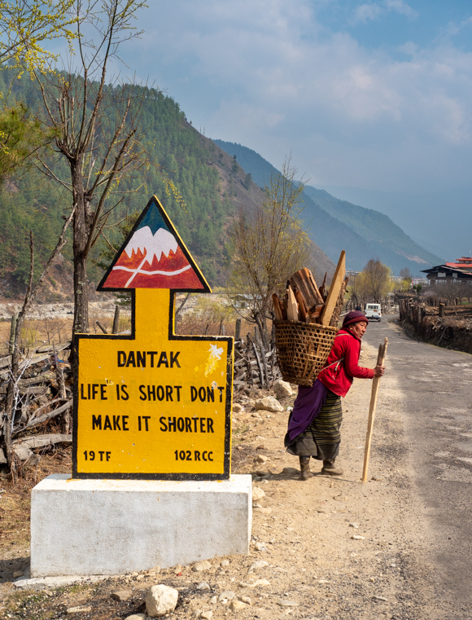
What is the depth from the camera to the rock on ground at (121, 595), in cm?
320.3
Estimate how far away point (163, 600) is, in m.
2.924
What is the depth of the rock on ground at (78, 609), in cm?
309.8
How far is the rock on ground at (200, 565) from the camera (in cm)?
347.8
